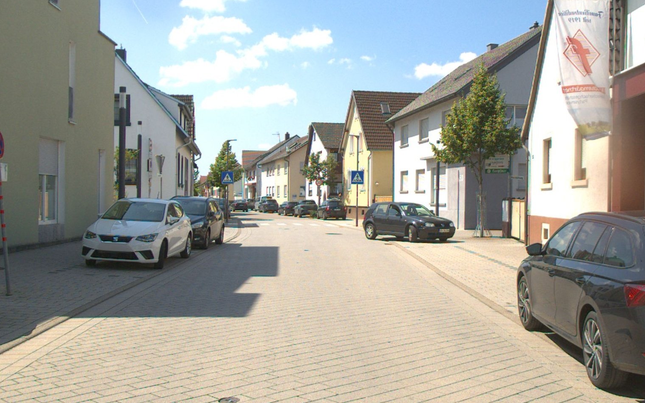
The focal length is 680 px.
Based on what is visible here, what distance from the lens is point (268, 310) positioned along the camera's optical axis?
9.47m

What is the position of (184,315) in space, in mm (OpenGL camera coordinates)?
(-1805, -1420, -8920)

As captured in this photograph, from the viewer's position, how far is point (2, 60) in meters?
16.3

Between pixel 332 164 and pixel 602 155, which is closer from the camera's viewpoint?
pixel 602 155

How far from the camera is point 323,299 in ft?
34.8

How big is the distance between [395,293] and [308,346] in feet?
15.2

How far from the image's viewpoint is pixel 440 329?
8.29 m

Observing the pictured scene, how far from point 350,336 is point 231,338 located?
1337 mm

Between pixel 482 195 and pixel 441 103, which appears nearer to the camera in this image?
pixel 482 195

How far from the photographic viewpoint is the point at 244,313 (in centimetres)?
924

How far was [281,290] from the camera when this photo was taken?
11446 millimetres

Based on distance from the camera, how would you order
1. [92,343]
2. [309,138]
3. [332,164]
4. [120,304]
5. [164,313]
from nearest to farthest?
1. [92,343]
2. [164,313]
3. [120,304]
4. [332,164]
5. [309,138]

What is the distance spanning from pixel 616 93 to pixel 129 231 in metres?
10.8

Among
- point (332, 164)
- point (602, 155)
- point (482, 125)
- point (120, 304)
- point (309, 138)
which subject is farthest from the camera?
point (309, 138)

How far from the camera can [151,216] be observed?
1745cm

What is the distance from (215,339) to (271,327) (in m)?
0.88

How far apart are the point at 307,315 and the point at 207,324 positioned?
139 cm

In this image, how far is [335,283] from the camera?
1261 centimetres

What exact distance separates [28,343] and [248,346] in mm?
2427

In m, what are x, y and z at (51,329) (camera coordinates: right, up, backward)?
(-3.28, -1.47, -8.25)

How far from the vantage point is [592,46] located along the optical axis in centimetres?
1458

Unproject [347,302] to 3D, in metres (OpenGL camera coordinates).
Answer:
(0.38, -1.45, -10.33)

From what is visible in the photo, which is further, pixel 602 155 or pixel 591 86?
pixel 602 155
